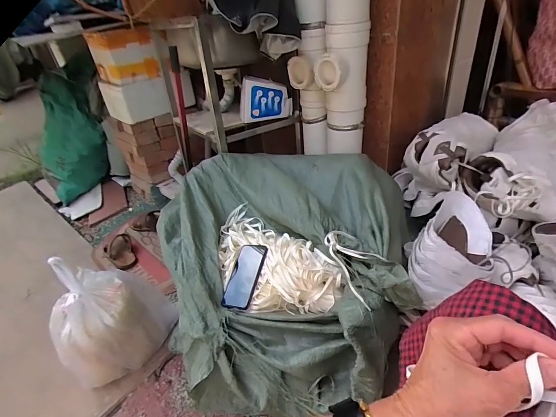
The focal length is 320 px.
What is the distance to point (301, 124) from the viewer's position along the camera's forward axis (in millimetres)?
1114

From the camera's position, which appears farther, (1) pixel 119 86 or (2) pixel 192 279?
(1) pixel 119 86

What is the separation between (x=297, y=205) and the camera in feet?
2.57

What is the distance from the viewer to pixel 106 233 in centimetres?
141.8

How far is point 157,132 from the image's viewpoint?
140.6 centimetres

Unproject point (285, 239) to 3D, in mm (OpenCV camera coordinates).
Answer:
(17, 75, 755)

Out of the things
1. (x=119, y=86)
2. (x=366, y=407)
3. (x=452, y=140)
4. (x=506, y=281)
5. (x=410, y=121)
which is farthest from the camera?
(x=119, y=86)

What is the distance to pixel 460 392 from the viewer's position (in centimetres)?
23.9

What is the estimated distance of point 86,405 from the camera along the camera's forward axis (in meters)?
0.76

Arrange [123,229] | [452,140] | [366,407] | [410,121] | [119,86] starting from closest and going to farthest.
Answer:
1. [366,407]
2. [452,140]
3. [410,121]
4. [119,86]
5. [123,229]

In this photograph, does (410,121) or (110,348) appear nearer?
(110,348)

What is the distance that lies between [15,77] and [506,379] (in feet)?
6.38

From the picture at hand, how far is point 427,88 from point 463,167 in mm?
354

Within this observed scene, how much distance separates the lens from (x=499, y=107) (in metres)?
1.21

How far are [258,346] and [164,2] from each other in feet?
3.64

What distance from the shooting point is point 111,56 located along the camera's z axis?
119.8cm

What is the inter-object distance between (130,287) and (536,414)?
0.76m

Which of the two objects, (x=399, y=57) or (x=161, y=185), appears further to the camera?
(x=161, y=185)

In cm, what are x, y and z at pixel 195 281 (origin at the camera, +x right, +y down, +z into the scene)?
(-19.2, 16.9, 73.4)

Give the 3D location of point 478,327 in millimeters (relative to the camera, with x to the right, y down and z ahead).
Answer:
(164, 97, 260)

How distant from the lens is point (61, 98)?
1577 mm

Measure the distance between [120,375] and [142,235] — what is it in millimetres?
647

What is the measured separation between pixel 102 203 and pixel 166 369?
1109 mm
